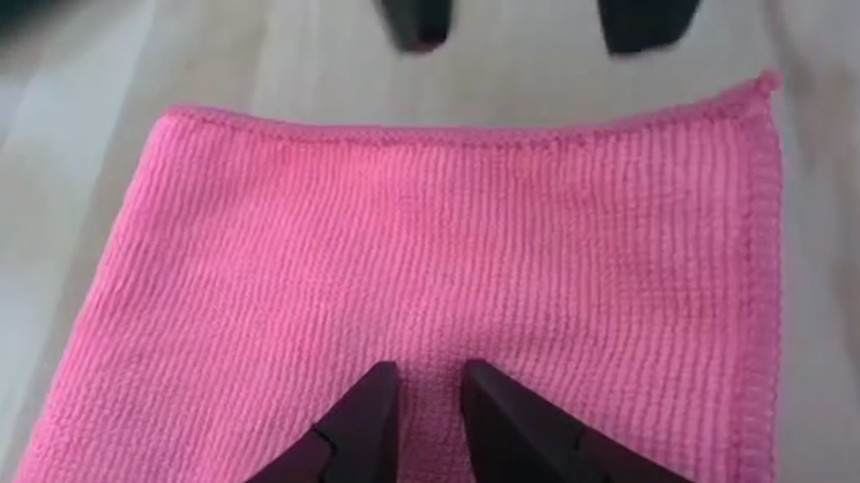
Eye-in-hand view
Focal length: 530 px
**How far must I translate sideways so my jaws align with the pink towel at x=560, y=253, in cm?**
Something like 2.8 centimetres right.

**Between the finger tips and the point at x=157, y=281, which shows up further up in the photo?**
In the photo, the point at x=157, y=281 appears further up.

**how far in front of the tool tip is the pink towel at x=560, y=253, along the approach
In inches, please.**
That'd be 0.6 inches.

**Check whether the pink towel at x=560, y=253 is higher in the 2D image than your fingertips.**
Yes.

